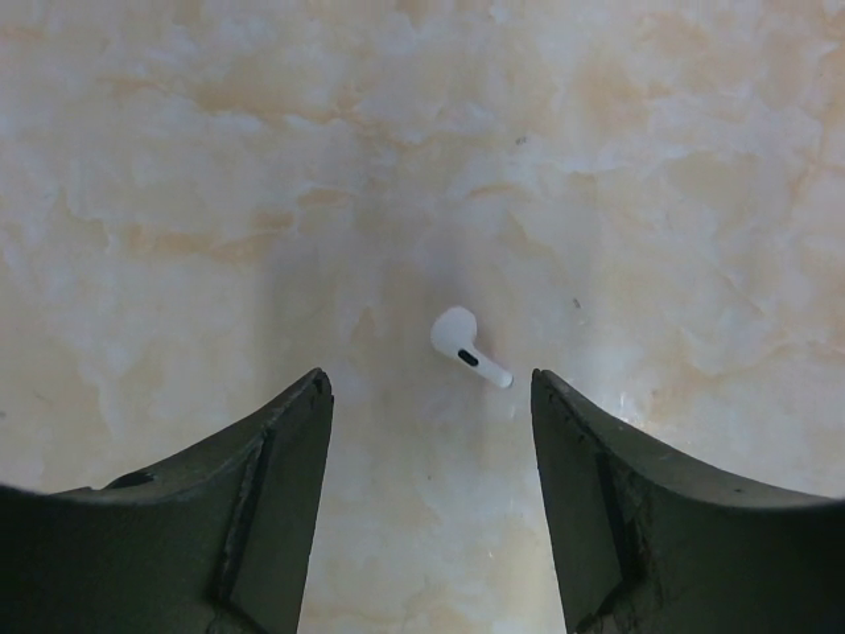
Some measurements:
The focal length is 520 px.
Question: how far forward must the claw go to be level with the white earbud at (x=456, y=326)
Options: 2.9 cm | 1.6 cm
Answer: 2.9 cm

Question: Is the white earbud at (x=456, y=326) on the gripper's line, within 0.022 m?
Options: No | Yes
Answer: Yes

